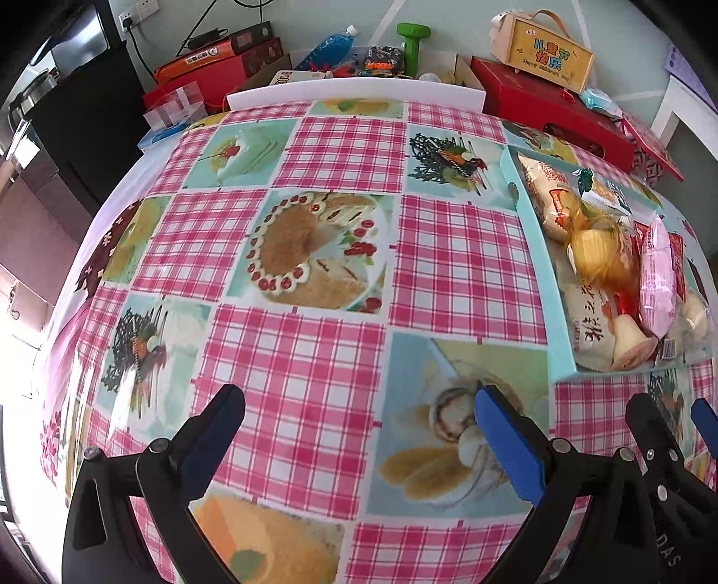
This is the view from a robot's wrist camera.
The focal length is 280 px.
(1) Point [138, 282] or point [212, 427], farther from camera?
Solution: point [138, 282]
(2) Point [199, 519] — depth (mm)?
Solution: 122
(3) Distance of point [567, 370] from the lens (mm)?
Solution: 131
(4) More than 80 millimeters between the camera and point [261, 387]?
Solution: Yes.
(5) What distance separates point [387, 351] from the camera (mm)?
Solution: 169
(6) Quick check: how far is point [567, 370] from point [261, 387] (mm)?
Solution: 193
